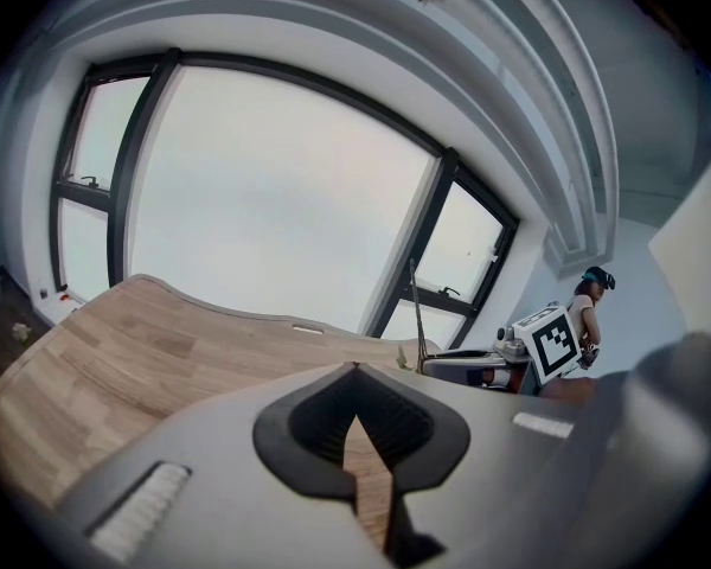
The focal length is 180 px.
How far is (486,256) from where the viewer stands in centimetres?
128.7

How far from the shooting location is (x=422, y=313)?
1272 mm

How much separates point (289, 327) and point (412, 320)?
0.944 metres

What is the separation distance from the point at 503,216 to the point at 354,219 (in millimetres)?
1167

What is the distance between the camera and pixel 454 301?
1.302 m

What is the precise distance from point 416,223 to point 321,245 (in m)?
0.550

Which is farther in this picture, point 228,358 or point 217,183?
point 217,183

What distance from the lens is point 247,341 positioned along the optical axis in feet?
1.455

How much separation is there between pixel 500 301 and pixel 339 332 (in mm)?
1341

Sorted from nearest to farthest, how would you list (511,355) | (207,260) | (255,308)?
(511,355) → (207,260) → (255,308)

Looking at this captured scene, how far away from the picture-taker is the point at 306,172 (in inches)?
30.04

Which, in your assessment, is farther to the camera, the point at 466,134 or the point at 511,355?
the point at 466,134

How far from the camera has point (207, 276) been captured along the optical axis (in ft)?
2.621

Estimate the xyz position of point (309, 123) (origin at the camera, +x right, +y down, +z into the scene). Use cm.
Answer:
(-22.0, -78.1, 67.2)

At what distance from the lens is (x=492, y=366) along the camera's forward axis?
17.4cm

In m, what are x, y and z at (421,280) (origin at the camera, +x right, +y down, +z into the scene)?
(0.444, -0.027, 1.168)

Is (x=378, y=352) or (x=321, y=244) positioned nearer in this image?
(x=378, y=352)

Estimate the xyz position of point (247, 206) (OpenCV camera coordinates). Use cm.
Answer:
(-52.5, -37.4, 74.2)

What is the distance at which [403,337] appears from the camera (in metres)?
1.301

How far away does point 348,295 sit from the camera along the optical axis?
108.0 cm

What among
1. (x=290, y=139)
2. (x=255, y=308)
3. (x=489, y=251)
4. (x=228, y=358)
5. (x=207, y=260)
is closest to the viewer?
(x=228, y=358)

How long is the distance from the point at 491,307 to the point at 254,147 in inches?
75.69

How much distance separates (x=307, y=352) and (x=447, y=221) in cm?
110.9
